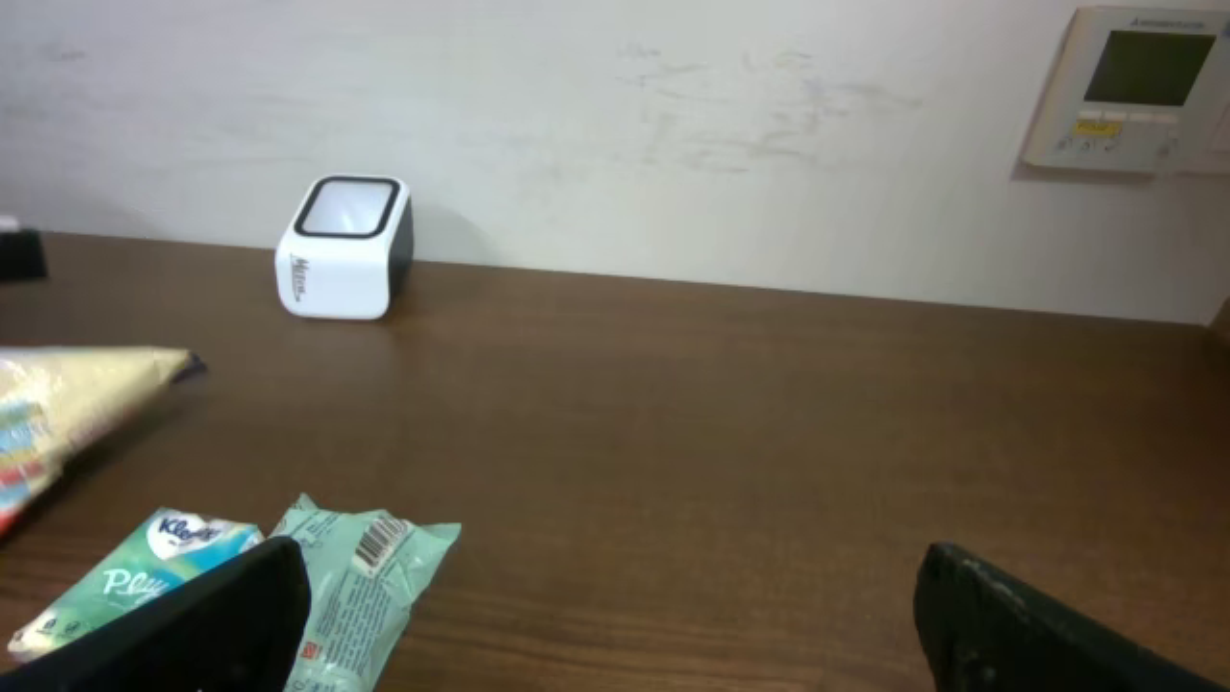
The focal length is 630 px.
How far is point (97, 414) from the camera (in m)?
0.330
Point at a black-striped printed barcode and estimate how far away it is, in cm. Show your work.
Location: (387, 531)
Endpoints: (363, 560), (396, 520)
Size in the image = √((396 − 363)² + (560 − 520)²) = 52 px
True size ≈ 2.1 cm
Distance = focal length × true size / size in the image = 630 × 2.1 / 52 = 25.4 cm
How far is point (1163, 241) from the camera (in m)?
0.585
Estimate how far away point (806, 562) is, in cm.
32.4
